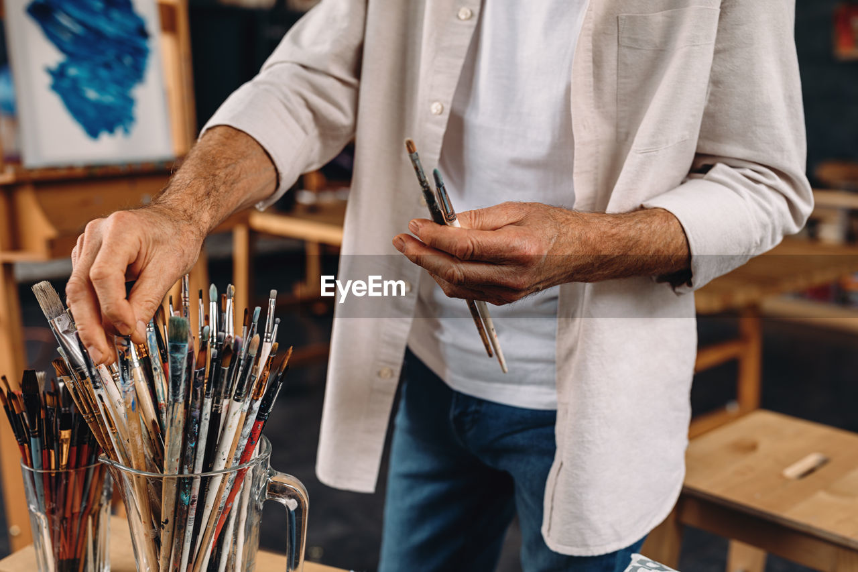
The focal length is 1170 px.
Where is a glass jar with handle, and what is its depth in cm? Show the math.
Position in the image: (209, 514)
Edges: (129, 518), (305, 511)
Apparent size = √((305 - 129)² + (518 - 511)²) = 176 px
Physical size ≈ 14.1 cm
Depth = focal length · physical size / apparent size = 1170 · 14.1 / 176 = 93.7 cm
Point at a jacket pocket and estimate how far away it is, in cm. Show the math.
Position in the image: (663, 75)
Edges: (644, 150), (679, 9)
Apparent size = √((679 - 644)² + (150 - 9)²) = 145 px
Physical size ≈ 13.9 cm
Depth = focal length · physical size / apparent size = 1170 · 13.9 / 145 = 112.2 cm
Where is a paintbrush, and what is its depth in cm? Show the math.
Position in the image: (226, 445)
Edges: (198, 562), (253, 336)
Apparent size = √((253 - 198)² + (562 - 336)²) = 233 px
Physical size ≈ 18.5 cm
Depth = focal length · physical size / apparent size = 1170 · 18.5 / 233 = 92.9 cm
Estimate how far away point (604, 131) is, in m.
1.153
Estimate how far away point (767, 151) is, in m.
1.115
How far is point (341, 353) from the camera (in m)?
1.352
